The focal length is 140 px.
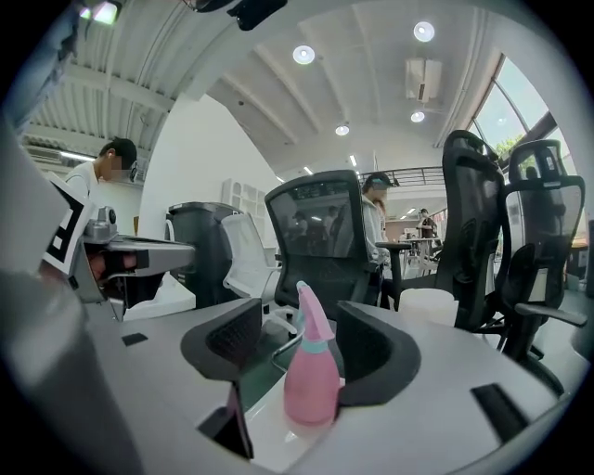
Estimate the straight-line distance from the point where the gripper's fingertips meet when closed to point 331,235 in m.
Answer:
0.47

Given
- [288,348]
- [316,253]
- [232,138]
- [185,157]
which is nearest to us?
[316,253]

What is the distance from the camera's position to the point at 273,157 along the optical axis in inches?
260.03

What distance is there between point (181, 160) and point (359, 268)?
8.306 feet

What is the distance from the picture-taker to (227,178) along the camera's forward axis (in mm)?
2508

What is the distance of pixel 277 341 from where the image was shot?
89.6 centimetres

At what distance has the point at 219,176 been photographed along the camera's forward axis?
234.1 centimetres

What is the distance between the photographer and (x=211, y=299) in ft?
3.04

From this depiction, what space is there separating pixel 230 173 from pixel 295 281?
2.76 m

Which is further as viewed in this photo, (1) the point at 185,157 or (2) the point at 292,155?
(2) the point at 292,155

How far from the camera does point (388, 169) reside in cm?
448.6

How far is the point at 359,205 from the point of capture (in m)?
0.45

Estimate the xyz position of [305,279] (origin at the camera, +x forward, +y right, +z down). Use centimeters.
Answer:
(67.0, 3.8, 22.0)

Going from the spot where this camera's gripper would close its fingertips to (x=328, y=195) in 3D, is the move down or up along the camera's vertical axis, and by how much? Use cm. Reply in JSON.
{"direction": "up", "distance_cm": 19.7}

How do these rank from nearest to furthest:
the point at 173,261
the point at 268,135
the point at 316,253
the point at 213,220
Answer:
the point at 173,261
the point at 316,253
the point at 213,220
the point at 268,135

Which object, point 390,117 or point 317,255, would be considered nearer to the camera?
point 317,255

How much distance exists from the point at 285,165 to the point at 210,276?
6.75 meters

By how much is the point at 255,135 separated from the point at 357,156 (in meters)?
4.58

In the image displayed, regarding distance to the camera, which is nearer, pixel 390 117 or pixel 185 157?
pixel 185 157

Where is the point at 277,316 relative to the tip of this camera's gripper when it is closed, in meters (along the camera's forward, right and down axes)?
(0.917, -0.161, 0.603)

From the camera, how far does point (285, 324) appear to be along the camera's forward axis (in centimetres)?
99.0

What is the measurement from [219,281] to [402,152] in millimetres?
6350

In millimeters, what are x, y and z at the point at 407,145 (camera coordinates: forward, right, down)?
(3808, 3992, -3266)

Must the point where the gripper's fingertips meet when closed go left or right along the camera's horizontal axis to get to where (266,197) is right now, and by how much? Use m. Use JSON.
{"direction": "left", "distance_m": 0.149}

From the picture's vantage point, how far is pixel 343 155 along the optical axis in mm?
5149

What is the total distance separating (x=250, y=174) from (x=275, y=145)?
446.5cm

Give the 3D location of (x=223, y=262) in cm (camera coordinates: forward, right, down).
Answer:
(103.0, -59.4, 21.6)
